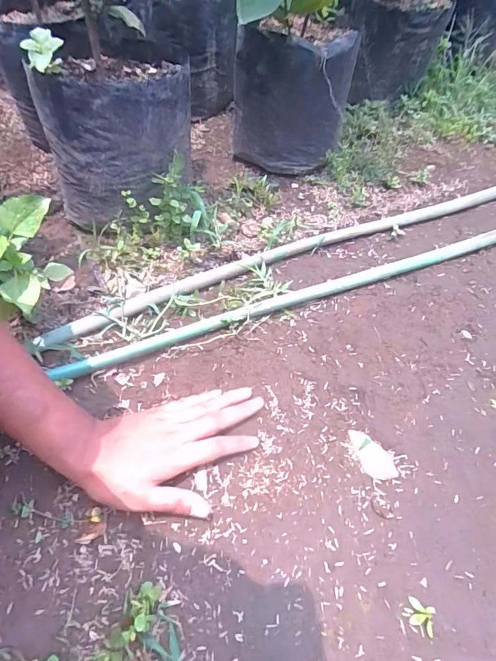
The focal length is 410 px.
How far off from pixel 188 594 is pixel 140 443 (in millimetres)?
138

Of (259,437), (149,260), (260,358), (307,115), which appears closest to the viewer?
(259,437)

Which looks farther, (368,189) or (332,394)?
(368,189)

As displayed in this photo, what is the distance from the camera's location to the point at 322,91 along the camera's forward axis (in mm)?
605

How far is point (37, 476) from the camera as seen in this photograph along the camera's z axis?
41.8cm

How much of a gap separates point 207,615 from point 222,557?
46mm

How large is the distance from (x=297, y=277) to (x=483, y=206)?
361mm

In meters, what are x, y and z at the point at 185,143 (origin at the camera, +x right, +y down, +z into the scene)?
(-0.086, -0.258, 0.563)

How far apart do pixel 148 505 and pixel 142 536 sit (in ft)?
0.152

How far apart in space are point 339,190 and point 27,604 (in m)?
0.675

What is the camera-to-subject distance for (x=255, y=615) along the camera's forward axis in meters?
0.353

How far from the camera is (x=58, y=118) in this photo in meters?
0.480

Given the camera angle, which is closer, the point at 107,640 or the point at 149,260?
the point at 107,640

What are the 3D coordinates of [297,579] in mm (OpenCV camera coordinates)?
(45, 226, 371)

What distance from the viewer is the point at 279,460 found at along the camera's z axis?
43.4 cm

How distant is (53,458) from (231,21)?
2.618 feet

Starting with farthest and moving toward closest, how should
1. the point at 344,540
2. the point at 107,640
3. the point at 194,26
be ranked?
the point at 194,26 > the point at 344,540 > the point at 107,640

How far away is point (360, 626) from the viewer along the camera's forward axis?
350mm

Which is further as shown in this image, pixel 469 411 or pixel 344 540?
pixel 469 411

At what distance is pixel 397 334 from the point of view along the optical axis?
519 mm

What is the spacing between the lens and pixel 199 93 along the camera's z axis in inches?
31.60

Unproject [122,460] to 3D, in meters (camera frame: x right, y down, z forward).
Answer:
(-0.115, 0.119, 0.375)

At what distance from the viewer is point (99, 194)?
0.535 meters
